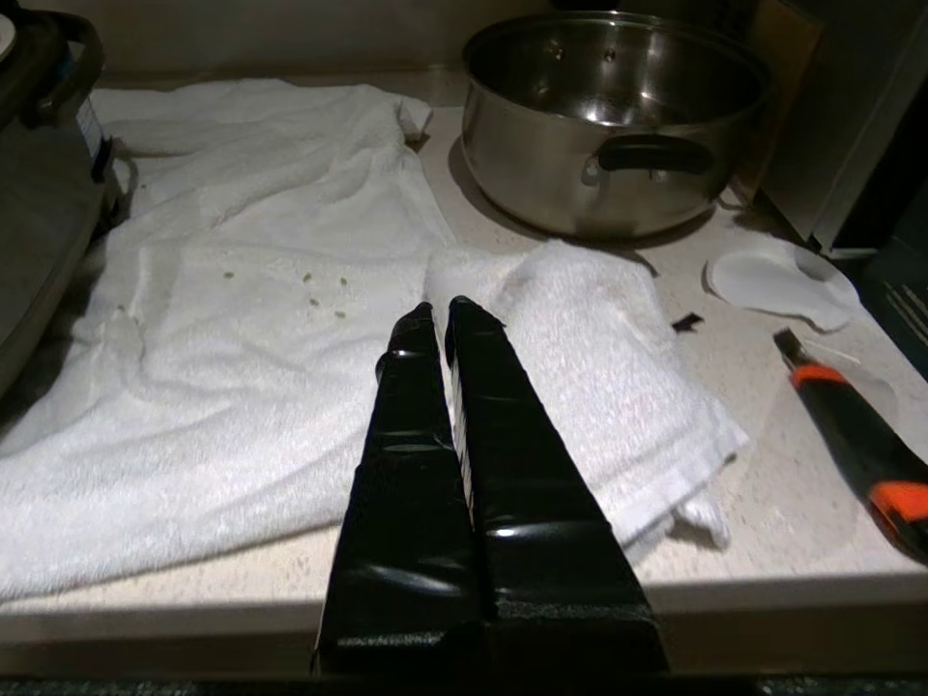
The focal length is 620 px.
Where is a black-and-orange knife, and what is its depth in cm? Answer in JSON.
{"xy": [884, 455], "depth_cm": 35.3}
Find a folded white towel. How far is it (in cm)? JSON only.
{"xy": [593, 328], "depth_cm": 34.3}
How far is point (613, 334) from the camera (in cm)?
34.4
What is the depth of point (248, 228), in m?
0.53
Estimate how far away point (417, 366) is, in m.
0.11
